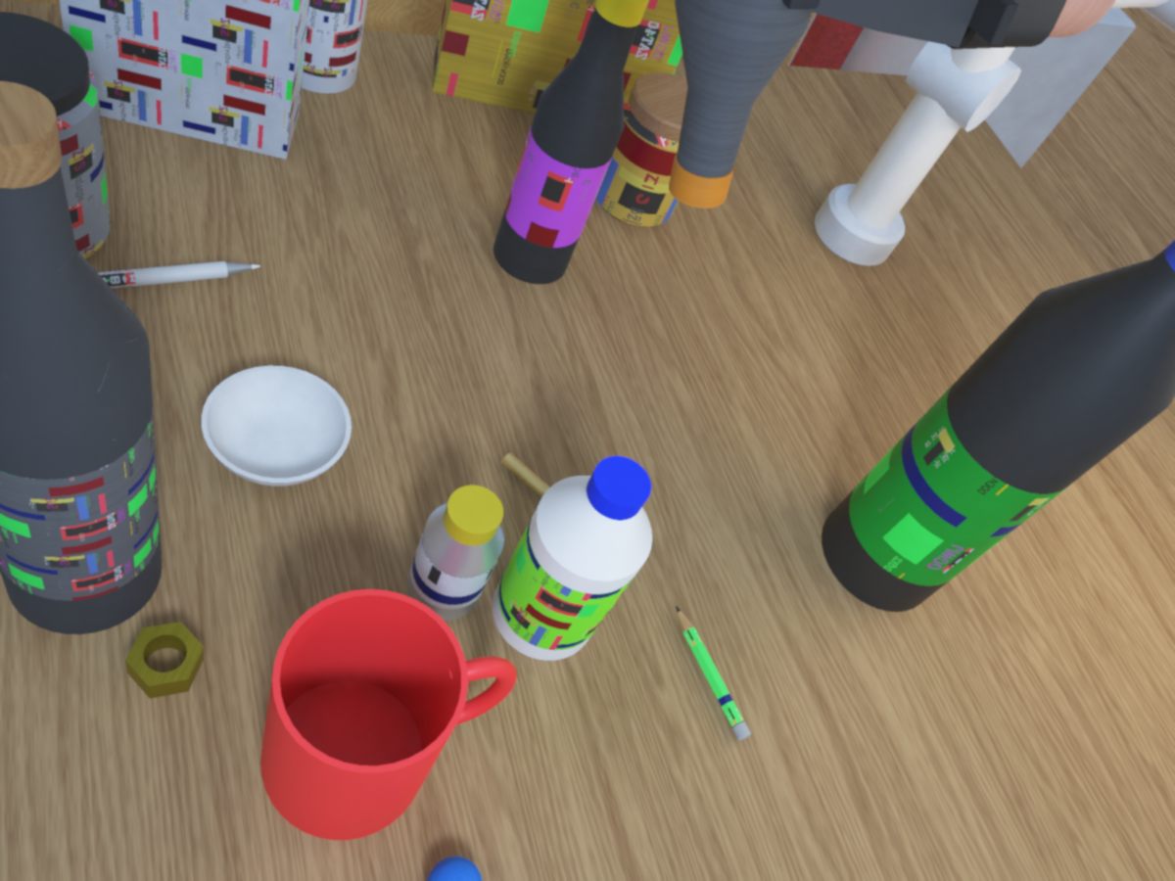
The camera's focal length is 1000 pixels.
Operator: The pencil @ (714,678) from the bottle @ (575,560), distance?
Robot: Looks like 6.1 in.
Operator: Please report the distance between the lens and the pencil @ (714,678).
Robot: About 23.9 in.
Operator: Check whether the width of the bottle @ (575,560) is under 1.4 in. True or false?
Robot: False
